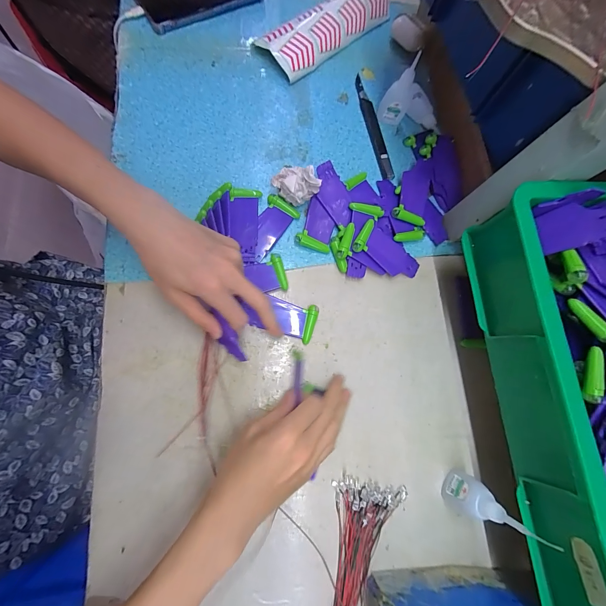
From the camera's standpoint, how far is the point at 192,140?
1.182ft

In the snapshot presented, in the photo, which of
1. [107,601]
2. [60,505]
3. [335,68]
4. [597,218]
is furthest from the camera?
[335,68]

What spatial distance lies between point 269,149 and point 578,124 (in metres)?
0.30

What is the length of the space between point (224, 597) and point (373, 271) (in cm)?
35.5

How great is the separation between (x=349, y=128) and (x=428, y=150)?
108 millimetres

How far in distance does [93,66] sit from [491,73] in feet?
2.10

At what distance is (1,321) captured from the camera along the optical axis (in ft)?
1.02

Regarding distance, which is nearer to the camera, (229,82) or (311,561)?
(311,561)

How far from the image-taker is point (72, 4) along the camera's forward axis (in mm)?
463

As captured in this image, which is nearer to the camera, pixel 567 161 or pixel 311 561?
pixel 567 161

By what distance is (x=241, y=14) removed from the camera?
409 millimetres

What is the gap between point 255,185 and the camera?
1.184ft

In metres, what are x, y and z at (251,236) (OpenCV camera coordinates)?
(-0.059, -0.077, 0.335)

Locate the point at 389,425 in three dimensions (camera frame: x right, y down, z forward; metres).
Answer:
(0.096, 0.137, 0.324)

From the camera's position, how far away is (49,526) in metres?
0.35

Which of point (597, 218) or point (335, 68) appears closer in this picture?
point (597, 218)

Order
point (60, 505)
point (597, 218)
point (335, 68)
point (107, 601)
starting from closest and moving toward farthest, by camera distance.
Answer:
point (597, 218) → point (107, 601) → point (60, 505) → point (335, 68)

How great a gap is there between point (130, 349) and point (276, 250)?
0.19 metres

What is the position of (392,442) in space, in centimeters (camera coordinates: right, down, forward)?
(9.8, 15.3, 32.0)

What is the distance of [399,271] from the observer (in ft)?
1.15

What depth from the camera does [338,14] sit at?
389 mm

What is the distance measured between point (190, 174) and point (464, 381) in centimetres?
40.8

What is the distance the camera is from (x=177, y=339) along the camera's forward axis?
1.024 feet
